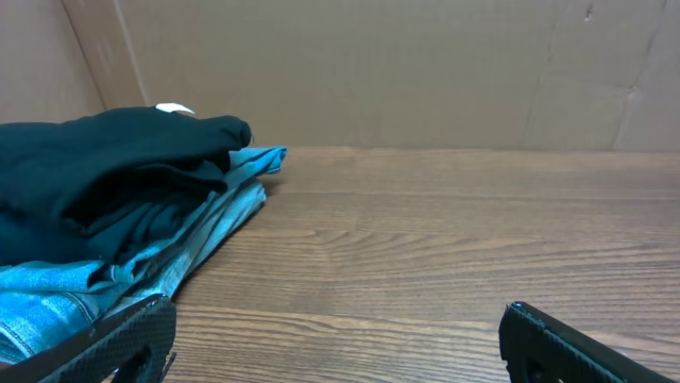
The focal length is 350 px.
(1) Is the shirt fabric @ (55, 296) sitting left or right of the fingertips?
Solution: Left.
(2) Forward distance along the tool axis, fingertips to the shirt fabric @ (55, 296)?
Solution: 10.3 cm.
